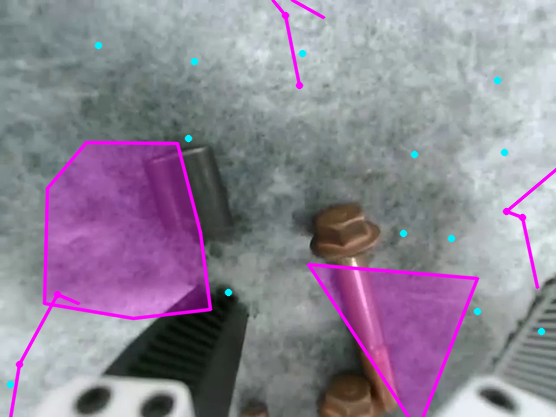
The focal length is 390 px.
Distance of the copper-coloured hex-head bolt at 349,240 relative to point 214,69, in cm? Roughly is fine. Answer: The 3D distance between point 214,69 and the copper-coloured hex-head bolt at 349,240 comes to 6 centimeters.
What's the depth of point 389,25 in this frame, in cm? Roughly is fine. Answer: Seen from the camera, point 389,25 lies at a depth of 11 centimeters.
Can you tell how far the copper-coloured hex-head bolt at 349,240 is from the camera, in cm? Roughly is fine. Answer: From the viewpoint of this photo, the copper-coloured hex-head bolt at 349,240 is 11 centimeters away.
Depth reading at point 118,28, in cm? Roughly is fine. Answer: The scene depth at point 118,28 is 10 centimeters.
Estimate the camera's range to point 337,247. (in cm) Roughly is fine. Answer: The picture puts point 337,247 at a depth of 11 centimeters.
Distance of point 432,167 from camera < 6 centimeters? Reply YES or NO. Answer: NO
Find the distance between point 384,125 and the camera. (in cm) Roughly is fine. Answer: Seen from the camera, point 384,125 lies at a depth of 12 centimeters.
